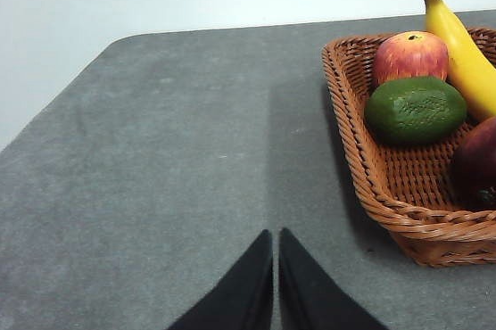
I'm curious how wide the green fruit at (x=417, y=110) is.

2.2 inches

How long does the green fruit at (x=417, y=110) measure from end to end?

3.2 inches

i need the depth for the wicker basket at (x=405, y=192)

11.8 inches

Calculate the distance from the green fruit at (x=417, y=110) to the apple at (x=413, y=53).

2.8 inches

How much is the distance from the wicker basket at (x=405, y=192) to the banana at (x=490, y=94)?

4.8 inches

